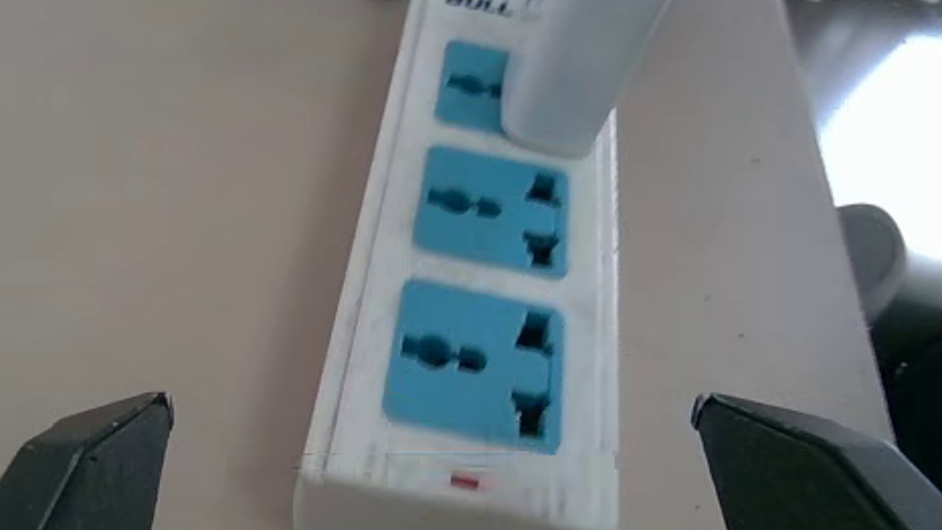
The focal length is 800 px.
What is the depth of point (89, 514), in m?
0.076
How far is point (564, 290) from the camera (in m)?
0.158
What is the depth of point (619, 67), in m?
0.159
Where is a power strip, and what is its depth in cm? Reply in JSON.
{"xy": [461, 444], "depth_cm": 13.8}
